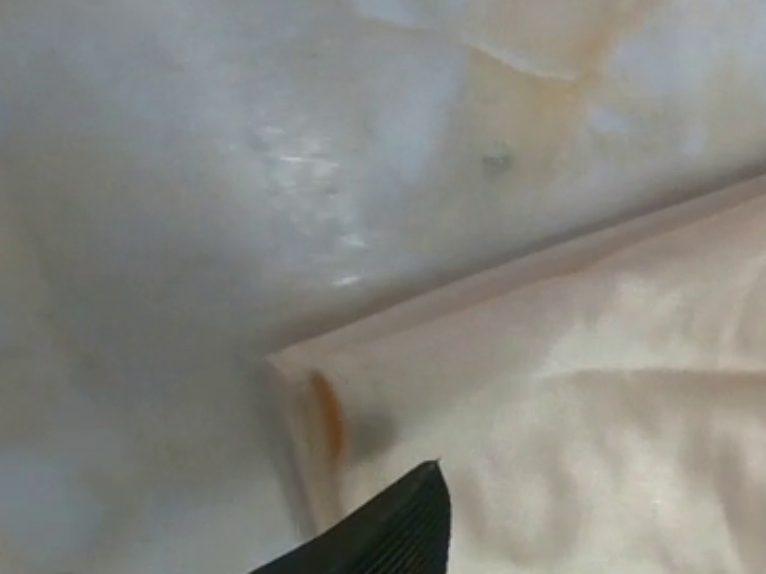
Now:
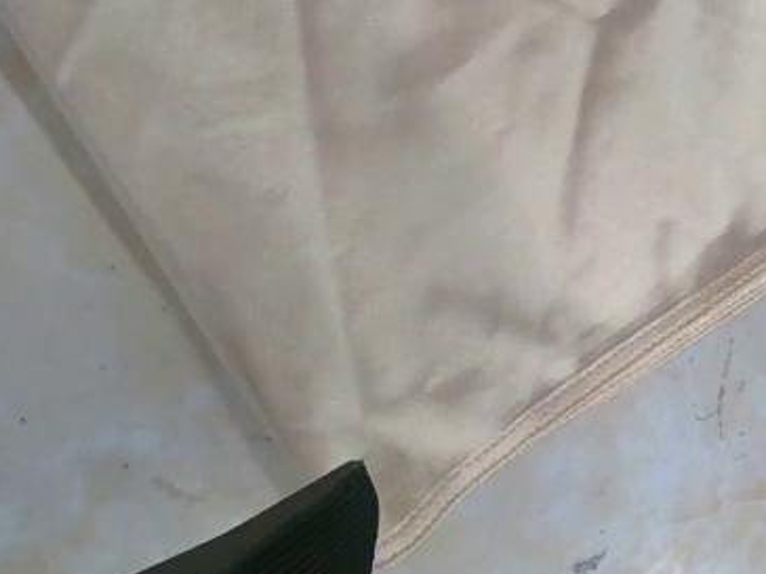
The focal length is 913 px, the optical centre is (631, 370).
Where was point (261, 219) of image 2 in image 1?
out of view
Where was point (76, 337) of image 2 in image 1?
out of view
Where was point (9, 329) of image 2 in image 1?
out of view
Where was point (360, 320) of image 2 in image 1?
out of view
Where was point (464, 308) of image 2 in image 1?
out of view
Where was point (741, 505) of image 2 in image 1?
out of view
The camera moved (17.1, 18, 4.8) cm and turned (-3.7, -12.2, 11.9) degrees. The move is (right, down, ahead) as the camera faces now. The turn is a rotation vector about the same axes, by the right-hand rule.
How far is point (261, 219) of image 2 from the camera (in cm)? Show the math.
Match in image 1: out of view, so can't triangulate
Depth by eye ≈ 21.0 cm
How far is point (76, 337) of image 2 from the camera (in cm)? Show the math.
Match in image 1: out of view, so can't triangulate
Depth by eye ≈ 19.5 cm
